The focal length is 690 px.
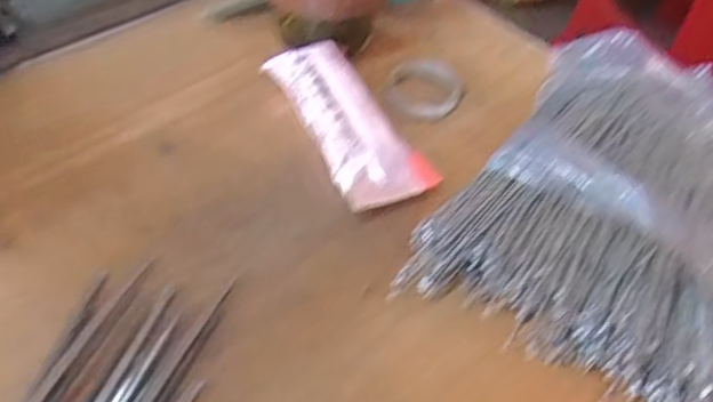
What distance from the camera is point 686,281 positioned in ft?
1.087

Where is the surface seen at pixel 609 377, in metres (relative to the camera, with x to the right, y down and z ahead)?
(0.113, 0.079, 0.308)

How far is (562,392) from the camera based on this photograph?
1.002ft

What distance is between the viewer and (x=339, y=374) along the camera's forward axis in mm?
303

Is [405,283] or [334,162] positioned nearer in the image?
[405,283]

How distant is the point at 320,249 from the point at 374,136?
7.1 cm

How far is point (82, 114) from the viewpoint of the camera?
41.0 centimetres

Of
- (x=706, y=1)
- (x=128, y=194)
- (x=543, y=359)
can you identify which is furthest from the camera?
(x=706, y=1)

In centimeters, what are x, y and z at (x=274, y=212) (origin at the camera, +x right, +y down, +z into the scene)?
(-4.3, 0.6, 36.6)

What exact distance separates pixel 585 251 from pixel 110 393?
231 mm

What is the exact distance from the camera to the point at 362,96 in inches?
15.51

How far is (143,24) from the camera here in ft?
1.551

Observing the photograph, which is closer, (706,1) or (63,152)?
(63,152)

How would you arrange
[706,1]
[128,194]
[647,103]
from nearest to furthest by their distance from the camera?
[128,194]
[647,103]
[706,1]

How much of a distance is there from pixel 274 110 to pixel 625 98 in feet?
0.680

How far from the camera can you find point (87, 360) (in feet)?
0.978

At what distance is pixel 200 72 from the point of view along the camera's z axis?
0.445 m

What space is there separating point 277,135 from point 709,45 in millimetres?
1194

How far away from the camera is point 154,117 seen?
0.413 m

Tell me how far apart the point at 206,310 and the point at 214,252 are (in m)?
0.034

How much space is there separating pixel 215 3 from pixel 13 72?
0.465 feet

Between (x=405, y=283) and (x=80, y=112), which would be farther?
(x=80, y=112)

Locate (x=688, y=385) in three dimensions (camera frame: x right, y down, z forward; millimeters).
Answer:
(145, 80, 300)
